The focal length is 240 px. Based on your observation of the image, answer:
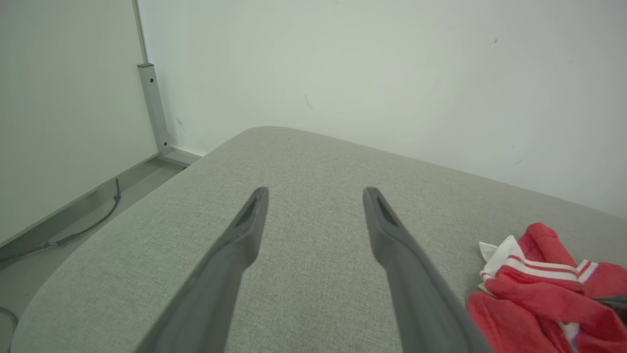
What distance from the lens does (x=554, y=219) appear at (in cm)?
34.3

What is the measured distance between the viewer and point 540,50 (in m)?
0.45

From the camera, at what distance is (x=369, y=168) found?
0.39m

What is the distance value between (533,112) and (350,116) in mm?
404

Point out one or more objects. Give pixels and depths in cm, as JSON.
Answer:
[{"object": "garment", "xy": [529, 289], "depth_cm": 18.6}]

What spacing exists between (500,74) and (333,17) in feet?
1.25

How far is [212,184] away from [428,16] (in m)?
0.53

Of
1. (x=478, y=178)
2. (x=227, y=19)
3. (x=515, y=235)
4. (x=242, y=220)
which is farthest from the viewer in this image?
(x=227, y=19)

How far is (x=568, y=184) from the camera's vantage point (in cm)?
54.9

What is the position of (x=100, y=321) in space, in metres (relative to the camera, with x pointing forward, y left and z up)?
(0.184, 0.171, -0.123)

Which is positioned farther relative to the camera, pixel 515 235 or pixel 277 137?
pixel 277 137

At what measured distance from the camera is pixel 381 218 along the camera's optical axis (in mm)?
84

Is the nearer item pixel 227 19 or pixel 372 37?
pixel 372 37

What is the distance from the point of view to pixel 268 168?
367mm

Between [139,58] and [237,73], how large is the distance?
28.1 centimetres

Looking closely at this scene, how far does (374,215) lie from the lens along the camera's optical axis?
86 mm

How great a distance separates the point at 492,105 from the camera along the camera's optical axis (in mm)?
522

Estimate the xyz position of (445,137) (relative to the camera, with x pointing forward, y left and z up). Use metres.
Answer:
(0.583, -0.330, 0.079)
